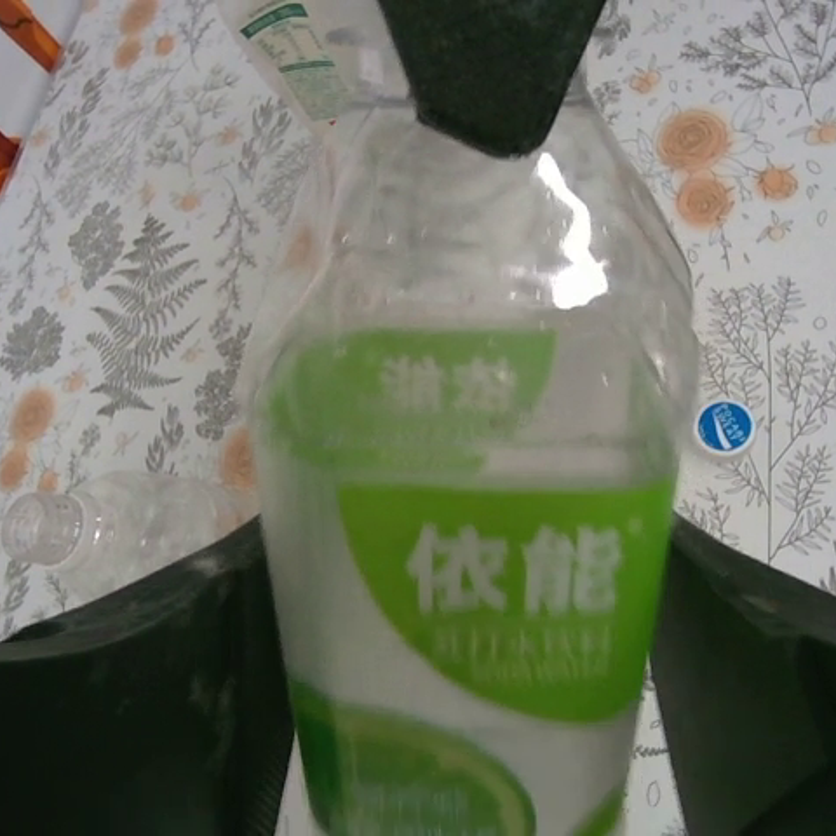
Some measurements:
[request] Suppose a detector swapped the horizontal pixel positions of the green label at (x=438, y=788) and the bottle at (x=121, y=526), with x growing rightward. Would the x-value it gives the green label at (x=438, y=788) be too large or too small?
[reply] too small
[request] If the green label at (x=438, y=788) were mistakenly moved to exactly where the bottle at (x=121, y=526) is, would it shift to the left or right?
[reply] left
